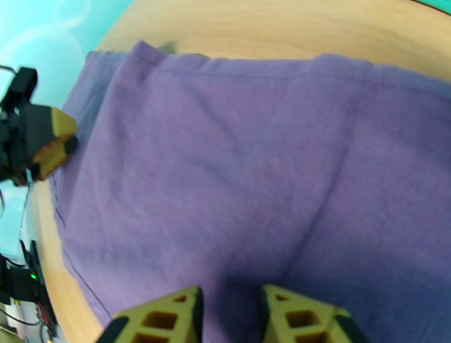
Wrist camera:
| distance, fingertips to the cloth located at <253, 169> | 6 centimetres |
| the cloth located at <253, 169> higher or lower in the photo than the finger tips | higher |
